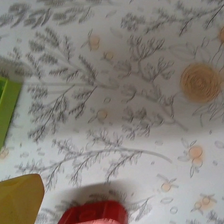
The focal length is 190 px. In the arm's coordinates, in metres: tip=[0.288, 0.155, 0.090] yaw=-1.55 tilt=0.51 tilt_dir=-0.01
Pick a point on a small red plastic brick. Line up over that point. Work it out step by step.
Small red plastic brick: at (94, 214)
Going straight down, the gripper lands at: (133, 156)
Offset right in the picture: about -0.032 m
Offset up in the picture: about -0.043 m
Picture right, in the arm's axes = (cos(yaw), sin(yaw)) = (cos(-1.55), sin(-1.55)) = (0.021, -1.000)
Picture up, in the arm's axes = (-sin(yaw), cos(yaw)) = (1.000, 0.021)
Move = offset right * picture right + offset up * picture up = -0.032 * (0.021, -1.000) + (-0.043) * (1.000, 0.021) = (-0.044, 0.031) m
Goal = tip + move = (0.288, 0.155) + (-0.044, 0.031) = (0.244, 0.186) m
Length of the move = sqrt((-0.044)^2 + 0.031^2) = 0.054 m
Lined up before the move (within 0.02 m)? 0.054 >= 0.02, so no
